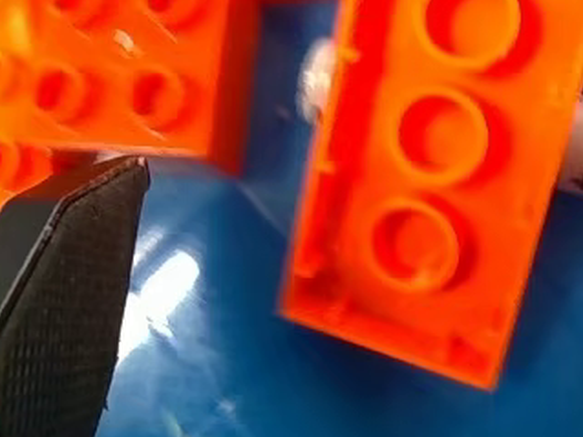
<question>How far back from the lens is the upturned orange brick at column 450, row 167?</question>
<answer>9.7 cm</answer>
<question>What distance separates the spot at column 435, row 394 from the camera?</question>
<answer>11.0 cm</answer>
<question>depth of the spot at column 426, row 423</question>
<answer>11.0 cm</answer>
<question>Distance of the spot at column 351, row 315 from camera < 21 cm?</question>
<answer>Yep</answer>
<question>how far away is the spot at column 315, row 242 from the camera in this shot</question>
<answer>10.4 cm</answer>
